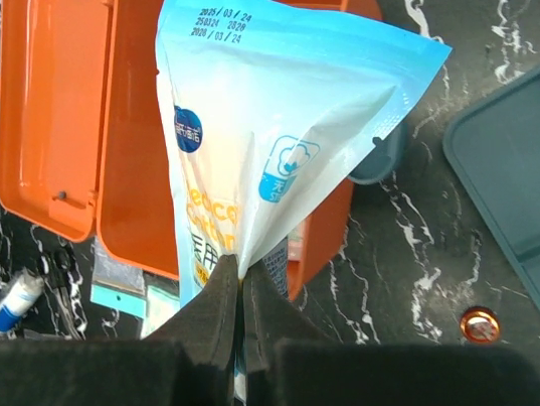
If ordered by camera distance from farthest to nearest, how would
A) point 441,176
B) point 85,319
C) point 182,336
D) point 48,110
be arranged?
point 85,319 > point 48,110 > point 441,176 > point 182,336

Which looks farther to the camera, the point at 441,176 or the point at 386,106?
the point at 441,176

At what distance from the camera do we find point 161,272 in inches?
11.49

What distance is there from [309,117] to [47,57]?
1.162 ft

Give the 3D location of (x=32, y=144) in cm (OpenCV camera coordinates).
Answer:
(-22.5, -5.5, 40.0)

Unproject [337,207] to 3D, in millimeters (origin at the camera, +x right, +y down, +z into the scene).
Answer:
(49, 3, 322)

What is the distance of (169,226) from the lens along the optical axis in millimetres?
346

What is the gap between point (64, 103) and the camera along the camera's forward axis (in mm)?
379

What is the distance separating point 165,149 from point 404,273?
213 millimetres

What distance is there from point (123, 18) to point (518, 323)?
0.35 meters

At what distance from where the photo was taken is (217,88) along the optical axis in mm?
132

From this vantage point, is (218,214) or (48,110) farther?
(48,110)

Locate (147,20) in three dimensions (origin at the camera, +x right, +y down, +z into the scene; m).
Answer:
(-0.087, -0.129, 0.305)

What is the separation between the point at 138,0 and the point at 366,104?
0.24 m

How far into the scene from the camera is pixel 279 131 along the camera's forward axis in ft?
0.41

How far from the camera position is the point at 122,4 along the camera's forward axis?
286 mm

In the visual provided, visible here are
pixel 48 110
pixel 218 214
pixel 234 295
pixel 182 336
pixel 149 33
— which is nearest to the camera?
pixel 182 336

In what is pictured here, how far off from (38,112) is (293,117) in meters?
0.35

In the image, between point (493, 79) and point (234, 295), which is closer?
point (234, 295)

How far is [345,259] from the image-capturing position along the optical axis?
0.37 m

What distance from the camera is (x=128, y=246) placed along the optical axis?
0.31 m

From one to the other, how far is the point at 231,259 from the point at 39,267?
473 mm

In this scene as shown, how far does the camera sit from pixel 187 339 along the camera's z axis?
0.08 meters
